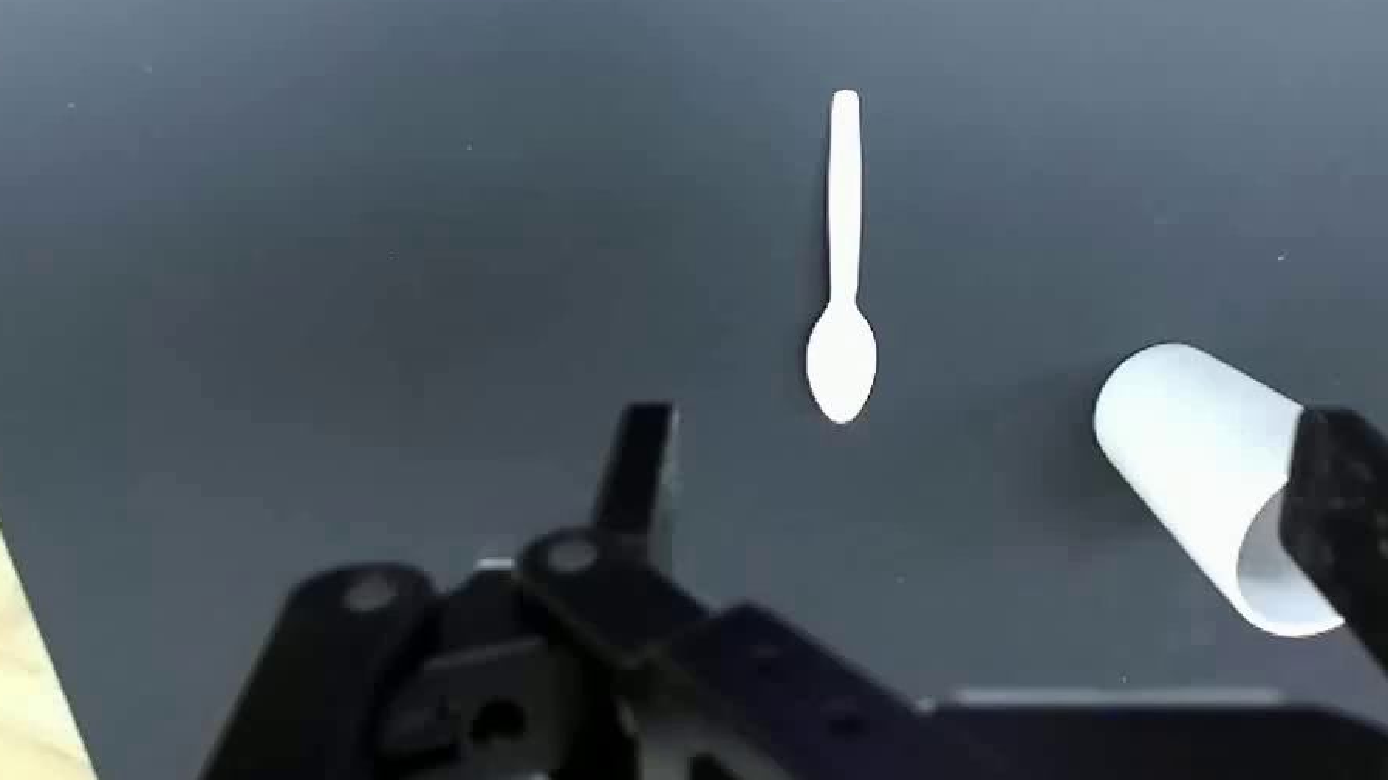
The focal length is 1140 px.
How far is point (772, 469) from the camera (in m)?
0.531
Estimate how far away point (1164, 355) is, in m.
0.545
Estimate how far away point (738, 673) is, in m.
0.091
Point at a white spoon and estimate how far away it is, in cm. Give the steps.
Pixel: (842, 336)
Endpoints: (841, 90), (841, 423)
Apparent span = 423 − 90 = 333 px
Actual span ≈ 15.2 cm
Depth = focal length × actual span / apparent span = 1140 × 15.2 / 333 = 52.0 cm
